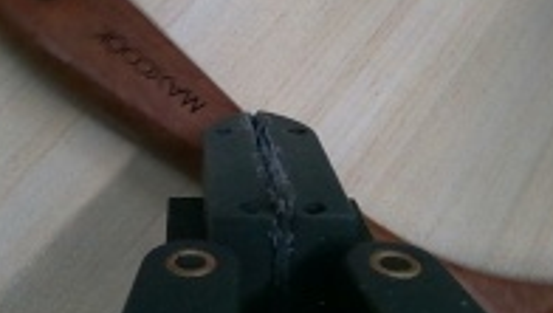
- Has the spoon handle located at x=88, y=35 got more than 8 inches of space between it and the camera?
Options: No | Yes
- No
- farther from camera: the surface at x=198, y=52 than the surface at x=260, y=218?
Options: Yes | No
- Yes
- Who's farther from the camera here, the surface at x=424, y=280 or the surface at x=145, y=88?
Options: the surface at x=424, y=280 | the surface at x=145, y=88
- the surface at x=145, y=88
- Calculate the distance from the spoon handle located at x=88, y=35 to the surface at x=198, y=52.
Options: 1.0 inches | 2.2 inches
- 1.0 inches
